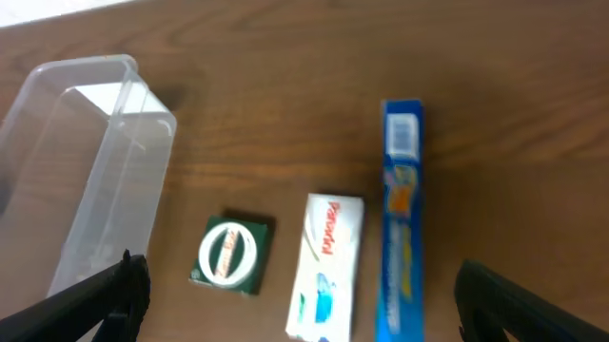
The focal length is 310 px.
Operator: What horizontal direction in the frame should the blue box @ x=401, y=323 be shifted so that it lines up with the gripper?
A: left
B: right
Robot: A
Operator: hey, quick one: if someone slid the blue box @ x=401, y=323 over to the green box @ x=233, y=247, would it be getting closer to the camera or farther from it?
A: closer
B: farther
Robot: B
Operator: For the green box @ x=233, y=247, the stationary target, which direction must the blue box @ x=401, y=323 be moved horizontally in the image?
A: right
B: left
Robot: B
